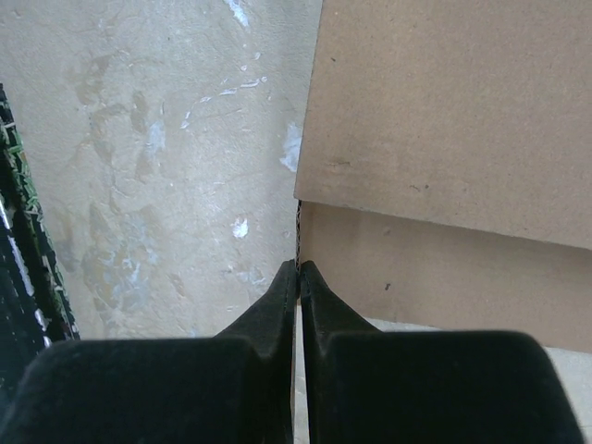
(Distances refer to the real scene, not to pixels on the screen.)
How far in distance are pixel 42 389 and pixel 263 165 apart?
0.483 ft

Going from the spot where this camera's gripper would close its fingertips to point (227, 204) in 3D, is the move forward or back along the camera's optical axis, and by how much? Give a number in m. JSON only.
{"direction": "forward", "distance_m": 0.030}

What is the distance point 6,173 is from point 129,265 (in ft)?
0.26

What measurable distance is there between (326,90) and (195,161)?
0.10 meters

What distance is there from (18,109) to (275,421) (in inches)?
7.88

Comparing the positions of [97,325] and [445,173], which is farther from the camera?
[97,325]

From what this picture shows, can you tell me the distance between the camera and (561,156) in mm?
98

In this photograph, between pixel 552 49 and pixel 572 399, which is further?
pixel 572 399

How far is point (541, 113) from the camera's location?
95mm

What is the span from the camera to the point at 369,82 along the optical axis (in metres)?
0.10

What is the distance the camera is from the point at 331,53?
3.83 inches

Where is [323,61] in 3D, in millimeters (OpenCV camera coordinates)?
(6, -45, 98)

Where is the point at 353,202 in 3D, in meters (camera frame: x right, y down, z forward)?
(0.015, -0.007, 0.105)

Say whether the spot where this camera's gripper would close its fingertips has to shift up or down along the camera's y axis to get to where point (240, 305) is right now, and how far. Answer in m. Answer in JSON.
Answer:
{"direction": "down", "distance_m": 0.027}

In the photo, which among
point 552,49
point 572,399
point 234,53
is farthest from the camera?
point 572,399

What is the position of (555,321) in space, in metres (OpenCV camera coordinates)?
(0.116, 0.043, 0.164)

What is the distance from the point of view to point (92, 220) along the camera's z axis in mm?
190

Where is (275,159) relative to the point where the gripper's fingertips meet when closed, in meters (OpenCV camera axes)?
(-0.012, -0.047, 0.021)

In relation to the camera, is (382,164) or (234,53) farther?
(234,53)

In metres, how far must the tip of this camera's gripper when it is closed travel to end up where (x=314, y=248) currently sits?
0.01

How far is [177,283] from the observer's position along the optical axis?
19.6 cm

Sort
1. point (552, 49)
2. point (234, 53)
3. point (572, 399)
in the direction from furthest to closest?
point (572, 399) > point (234, 53) > point (552, 49)

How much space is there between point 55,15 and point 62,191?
8.2 cm

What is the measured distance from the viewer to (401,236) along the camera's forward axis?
0.512 feet

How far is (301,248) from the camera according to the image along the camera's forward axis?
16.2cm

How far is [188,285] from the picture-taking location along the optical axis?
196 mm

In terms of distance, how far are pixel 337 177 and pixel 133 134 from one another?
0.12m
